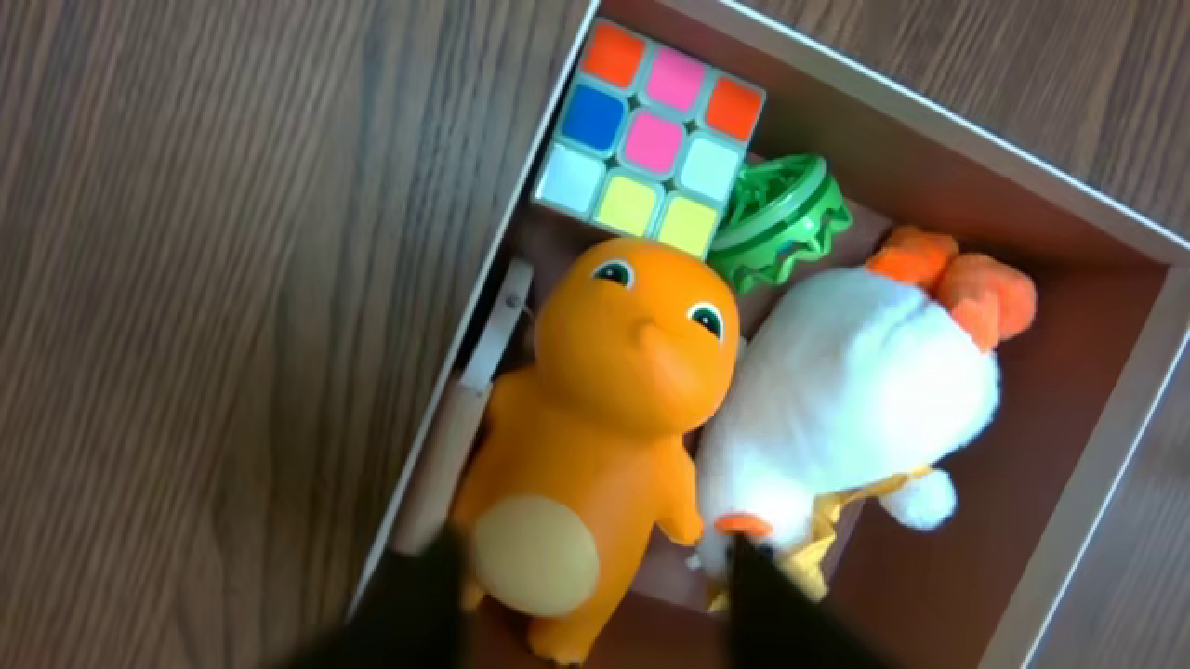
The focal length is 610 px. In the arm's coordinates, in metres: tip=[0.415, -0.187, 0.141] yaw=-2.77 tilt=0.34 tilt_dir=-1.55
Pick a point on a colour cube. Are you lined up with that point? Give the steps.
Colour cube: pixel (646, 151)
Spot straight below the gripper: (560, 415)
Gap right in the image ≈ 0.027 m
Gap up in the image ≈ 0.077 m
Image right, in the arm's axes = (cos(yaw), sin(yaw)) = (cos(-2.77), sin(-2.77)) = (-0.932, -0.363)
Image up, in the arm's axes = (-sin(yaw), cos(yaw)) = (0.363, -0.932)
Move = gap right × image right + gap up × image up = 0.027 × (-0.932, -0.363) + 0.077 × (0.363, -0.932) = (0.003, -0.082) m
Goal = tip + move = (0.415, -0.187) + (0.003, -0.082) = (0.418, -0.269) m
Length of the move = √(0.003² + (-0.082)²) = 0.082 m
Lined up (within 0.02 m)? 0.082 ≥ 0.02, so no
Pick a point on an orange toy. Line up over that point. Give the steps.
Orange toy: pixel (581, 476)
Spot straight below the gripper: (560, 415)
Gap right in the image ≈ 0.006 m
Gap up in the image ≈ -0.016 m
Image right, in the arm's axes = (cos(yaw), sin(yaw)) = (cos(-2.77), sin(-2.77)) = (-0.932, -0.363)
Image up, in the arm's axes = (-sin(yaw), cos(yaw)) = (0.363, -0.932)
Move = gap right × image right + gap up × image up = 0.006 × (-0.932, -0.363) + (-0.016) × (0.363, -0.932) = (-0.011, 0.013) m
Goal = tip + move = (0.415, -0.187) + (-0.011, 0.013) = (0.404, -0.174) m
Length of the move = √((-0.011)² + 0.013²) = 0.017 m
Lined up before moving (within 0.02 m)? 0.017 < 0.02, so yes
